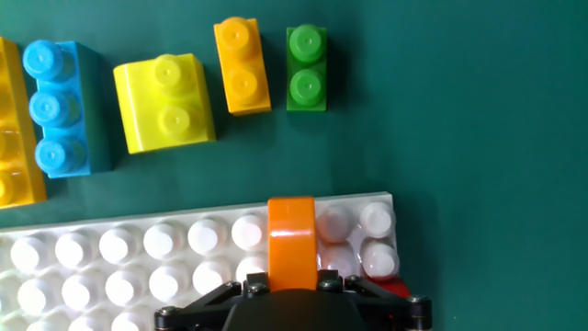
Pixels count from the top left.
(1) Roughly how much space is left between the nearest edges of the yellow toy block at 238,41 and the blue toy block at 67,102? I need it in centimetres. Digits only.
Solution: 9.9
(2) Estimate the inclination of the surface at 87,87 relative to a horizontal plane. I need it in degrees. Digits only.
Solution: 89
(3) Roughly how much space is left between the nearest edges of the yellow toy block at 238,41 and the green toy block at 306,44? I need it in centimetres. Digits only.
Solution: 1.3
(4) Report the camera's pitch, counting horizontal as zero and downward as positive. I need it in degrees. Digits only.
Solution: 87
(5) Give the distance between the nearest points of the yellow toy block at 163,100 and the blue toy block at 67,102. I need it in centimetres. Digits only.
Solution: 2.1
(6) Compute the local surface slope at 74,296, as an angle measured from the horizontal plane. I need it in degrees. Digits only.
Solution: 6
